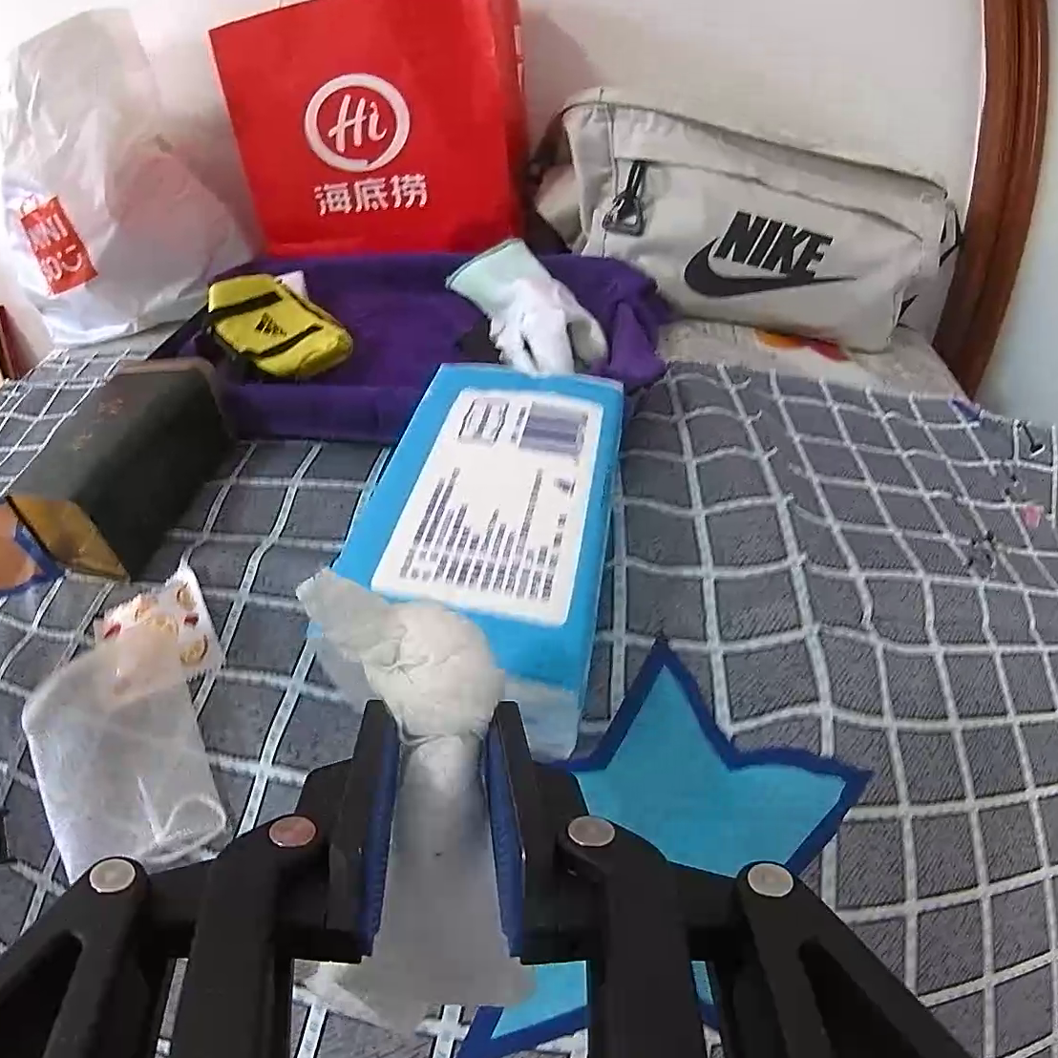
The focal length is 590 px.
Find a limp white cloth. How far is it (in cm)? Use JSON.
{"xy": [426, 659], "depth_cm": 12.0}
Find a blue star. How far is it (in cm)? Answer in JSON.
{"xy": [665, 775], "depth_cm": 19.0}
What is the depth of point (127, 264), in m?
0.404
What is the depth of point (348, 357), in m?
0.385
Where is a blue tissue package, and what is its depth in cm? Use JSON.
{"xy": [484, 517], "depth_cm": 20.4}
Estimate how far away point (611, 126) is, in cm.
33.4
